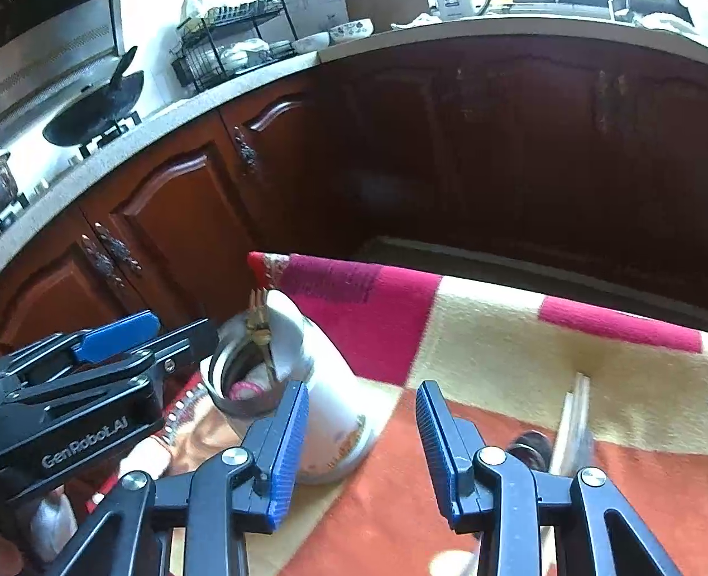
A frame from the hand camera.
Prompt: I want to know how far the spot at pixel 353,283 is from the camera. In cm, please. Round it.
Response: The spot at pixel 353,283 sits about 36 cm away.

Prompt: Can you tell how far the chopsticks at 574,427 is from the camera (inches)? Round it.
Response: Somewhere near 8 in.

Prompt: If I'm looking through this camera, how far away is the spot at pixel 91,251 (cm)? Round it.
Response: Estimated at 55 cm.

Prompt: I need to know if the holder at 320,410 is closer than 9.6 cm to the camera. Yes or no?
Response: no

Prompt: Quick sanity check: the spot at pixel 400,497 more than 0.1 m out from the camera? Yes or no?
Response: yes

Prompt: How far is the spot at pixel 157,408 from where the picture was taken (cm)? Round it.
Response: Its depth is about 10 cm.

